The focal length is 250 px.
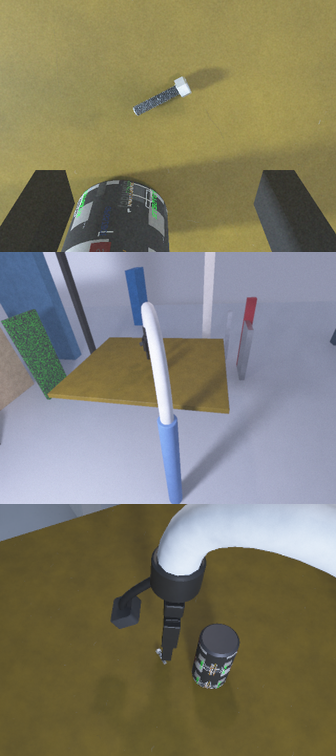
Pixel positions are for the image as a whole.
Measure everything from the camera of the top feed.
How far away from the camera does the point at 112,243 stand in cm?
12.4

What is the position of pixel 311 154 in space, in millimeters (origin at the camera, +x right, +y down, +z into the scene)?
(93, 19, 168)

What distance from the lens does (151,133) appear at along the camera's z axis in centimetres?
15.6

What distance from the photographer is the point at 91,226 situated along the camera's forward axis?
135mm

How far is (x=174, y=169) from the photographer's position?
170mm

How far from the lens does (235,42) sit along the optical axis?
0.132 m

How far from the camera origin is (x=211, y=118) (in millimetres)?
152

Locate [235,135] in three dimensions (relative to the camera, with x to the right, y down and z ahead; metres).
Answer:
(0.041, 0.006, 0.159)

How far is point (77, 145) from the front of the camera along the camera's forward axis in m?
0.157

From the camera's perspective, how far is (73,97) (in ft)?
0.465

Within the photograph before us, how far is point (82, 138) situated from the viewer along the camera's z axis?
6.10 inches
